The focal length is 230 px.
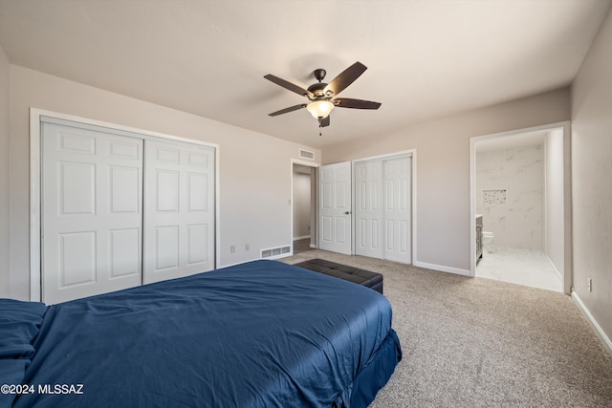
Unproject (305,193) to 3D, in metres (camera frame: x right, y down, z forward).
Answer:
(-0.02, -0.35, 7.44)

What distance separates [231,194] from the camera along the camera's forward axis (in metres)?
3.97

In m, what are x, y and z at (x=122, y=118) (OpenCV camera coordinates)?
(-2.35, -1.10, 2.89)

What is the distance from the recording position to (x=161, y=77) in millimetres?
2482

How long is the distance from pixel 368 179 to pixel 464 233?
1.96m

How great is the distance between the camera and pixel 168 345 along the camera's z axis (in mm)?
937

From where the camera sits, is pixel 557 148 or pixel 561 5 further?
pixel 557 148

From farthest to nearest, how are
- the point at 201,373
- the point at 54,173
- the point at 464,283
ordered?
the point at 464,283
the point at 54,173
the point at 201,373

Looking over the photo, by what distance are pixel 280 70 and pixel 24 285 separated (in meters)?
3.47

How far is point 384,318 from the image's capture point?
1.49m

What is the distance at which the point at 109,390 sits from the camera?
71 cm

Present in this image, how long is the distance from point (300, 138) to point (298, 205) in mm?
2858

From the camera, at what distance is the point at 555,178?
12.8ft

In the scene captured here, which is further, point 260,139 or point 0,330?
point 260,139

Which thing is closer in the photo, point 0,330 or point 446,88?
point 0,330

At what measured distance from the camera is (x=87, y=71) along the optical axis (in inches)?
93.0

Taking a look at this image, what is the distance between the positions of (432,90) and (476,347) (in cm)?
273

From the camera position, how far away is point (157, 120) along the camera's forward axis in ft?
10.4

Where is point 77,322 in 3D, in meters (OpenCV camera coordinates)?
(-1.11, 0.58, 1.10)

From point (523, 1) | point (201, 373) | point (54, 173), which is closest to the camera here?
point (201, 373)

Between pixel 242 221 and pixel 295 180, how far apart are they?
3333mm

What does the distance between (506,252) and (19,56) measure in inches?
323

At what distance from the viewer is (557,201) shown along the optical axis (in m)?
3.77
